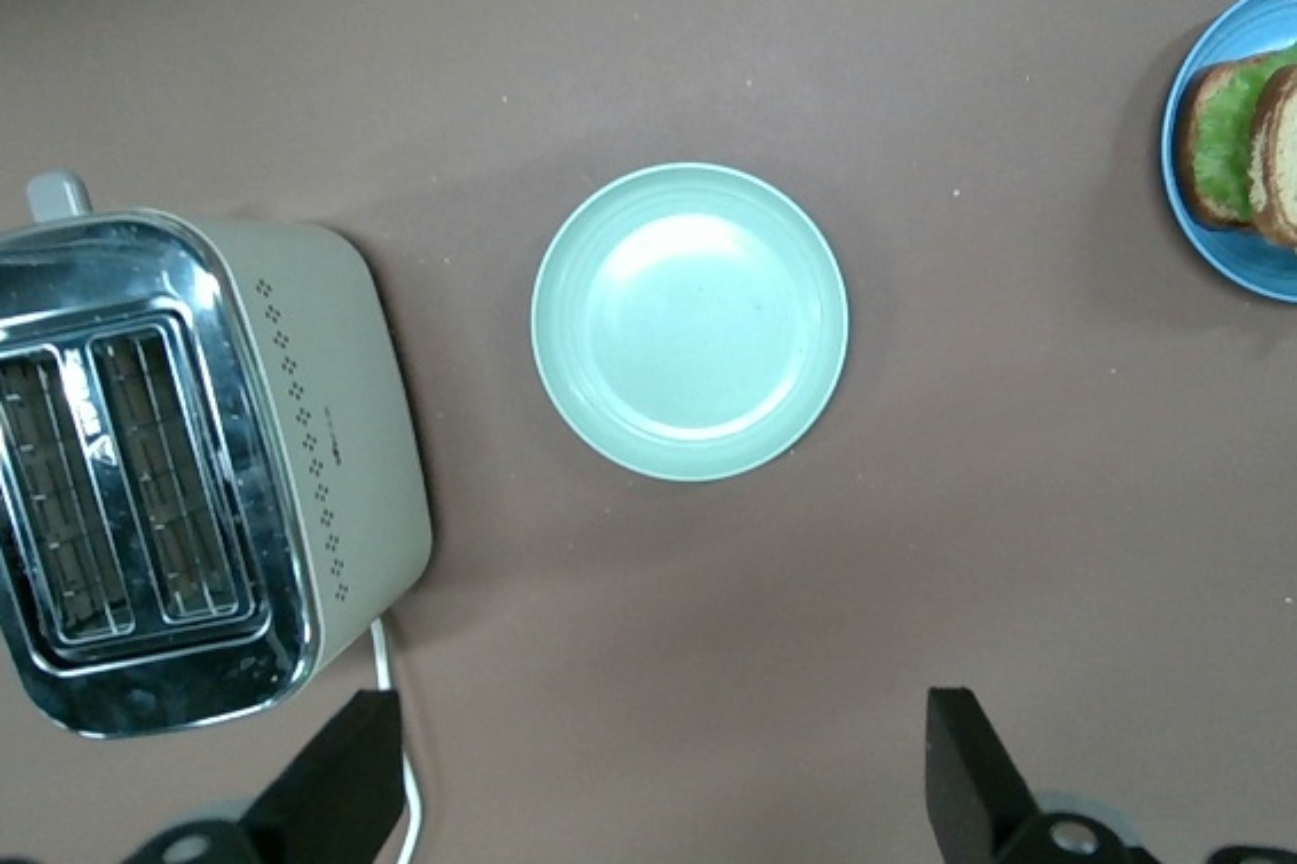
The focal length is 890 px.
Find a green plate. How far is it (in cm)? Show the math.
Pixel: (688, 289)
Edges: (689, 163), (689, 480)
Apparent size = 480 − 163 = 317 px
True size ≈ 19.9 cm
Distance = focal length × true size ÷ apparent size = 890 × 19.9 ÷ 317 = 55.9 cm
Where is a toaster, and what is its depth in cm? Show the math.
Pixel: (205, 514)
Edges: (207, 221), (207, 723)
Apparent size = 723 − 221 = 502 px
True size ≈ 24.1 cm
Distance = focal length × true size ÷ apparent size = 890 × 24.1 ÷ 502 = 42.7 cm
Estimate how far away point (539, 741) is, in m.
0.617
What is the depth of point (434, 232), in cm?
57.7
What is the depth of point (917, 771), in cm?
61.2
